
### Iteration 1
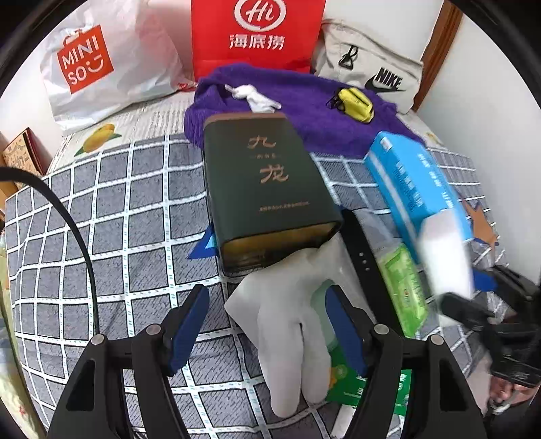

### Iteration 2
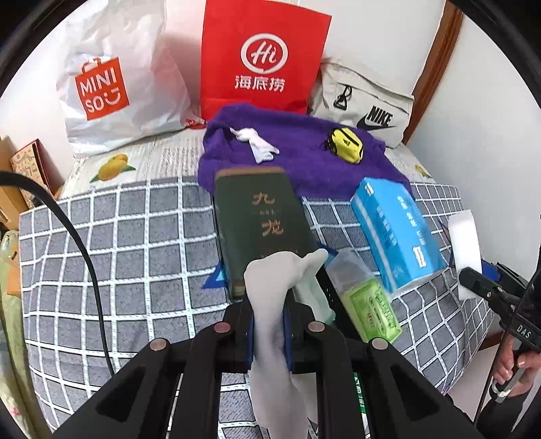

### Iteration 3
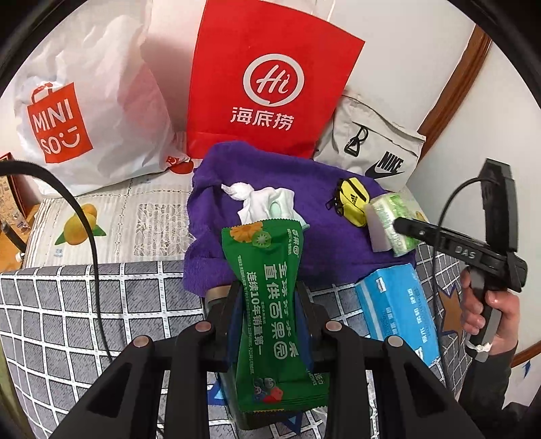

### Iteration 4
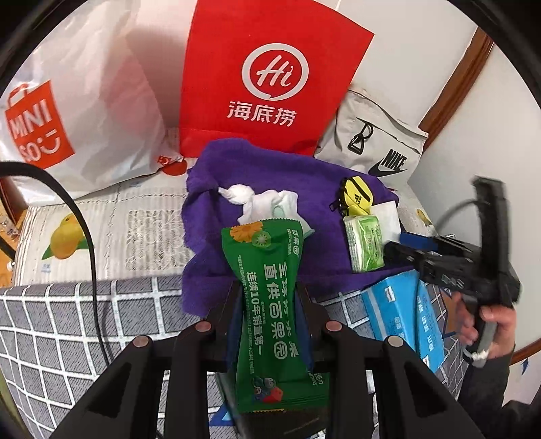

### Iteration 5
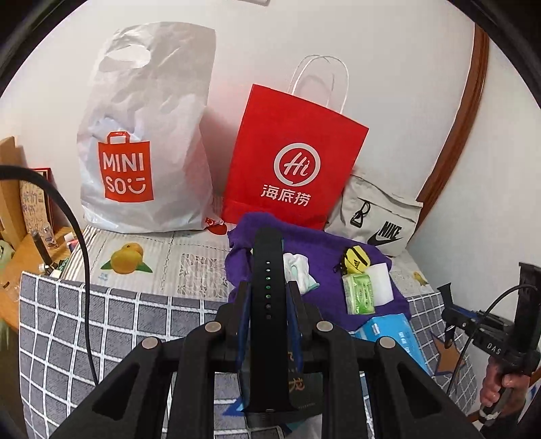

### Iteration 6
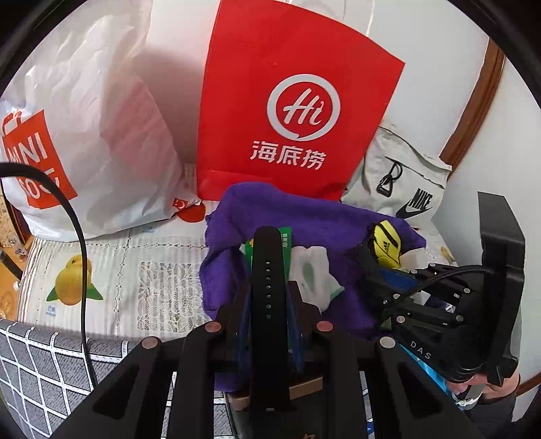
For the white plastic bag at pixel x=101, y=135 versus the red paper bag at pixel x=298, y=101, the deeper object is the red paper bag.
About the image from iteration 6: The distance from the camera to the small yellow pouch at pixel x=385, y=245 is 30 cm.
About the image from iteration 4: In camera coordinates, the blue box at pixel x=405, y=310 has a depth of 19 cm.
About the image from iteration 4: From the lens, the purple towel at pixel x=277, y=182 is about 31 cm away.
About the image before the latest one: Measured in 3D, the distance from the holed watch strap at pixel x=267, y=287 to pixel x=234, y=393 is 17 cm.
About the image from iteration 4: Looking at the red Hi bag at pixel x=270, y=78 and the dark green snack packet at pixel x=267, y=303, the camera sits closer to the dark green snack packet.
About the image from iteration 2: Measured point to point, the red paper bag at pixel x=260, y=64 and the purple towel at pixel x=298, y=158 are 20 cm apart.
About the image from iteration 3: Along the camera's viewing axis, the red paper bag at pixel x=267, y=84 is 23 cm out.
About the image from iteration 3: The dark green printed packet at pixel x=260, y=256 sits 12 cm from the camera.
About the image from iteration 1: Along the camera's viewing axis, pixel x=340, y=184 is 22 cm out.
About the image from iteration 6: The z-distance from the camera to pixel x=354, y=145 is 24 cm.
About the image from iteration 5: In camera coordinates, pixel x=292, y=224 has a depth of 42 cm.
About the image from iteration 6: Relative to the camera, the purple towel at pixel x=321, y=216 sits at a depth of 30 cm.
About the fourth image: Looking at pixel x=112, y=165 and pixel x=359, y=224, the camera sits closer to pixel x=112, y=165.
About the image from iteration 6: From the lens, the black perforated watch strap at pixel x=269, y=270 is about 13 cm away.
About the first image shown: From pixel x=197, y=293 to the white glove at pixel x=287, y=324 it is 5 cm.
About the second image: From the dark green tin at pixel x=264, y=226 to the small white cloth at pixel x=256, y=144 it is 20 cm.
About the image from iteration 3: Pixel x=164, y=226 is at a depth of 24 cm.
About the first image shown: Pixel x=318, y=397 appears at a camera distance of 10 cm.
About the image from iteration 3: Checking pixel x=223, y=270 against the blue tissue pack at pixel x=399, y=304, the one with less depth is pixel x=223, y=270.
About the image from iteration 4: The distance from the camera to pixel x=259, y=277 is 12 cm.
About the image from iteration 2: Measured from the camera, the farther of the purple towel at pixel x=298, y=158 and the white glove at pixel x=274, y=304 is the purple towel.
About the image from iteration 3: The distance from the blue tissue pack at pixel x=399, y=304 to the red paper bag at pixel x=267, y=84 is 33 cm.
